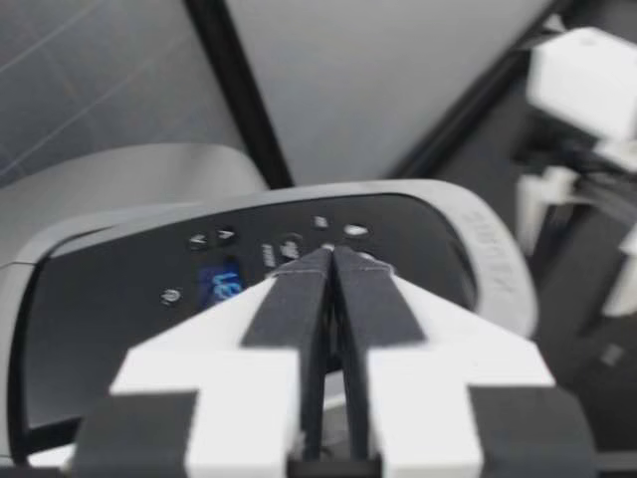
(1) How far from the camera would you say point (198,54) is?
Solution: 416 mm.
(2) Depth reading at point (348,58)?
Solution: 538 mm.
(3) i need the depth for point (134,68)
Solution: 385 mm.
(4) From where this photo was taken, how far away is point (399,91)?
Solution: 620 mm.
(5) please estimate depth for point (69,107)
Solution: 364 mm.
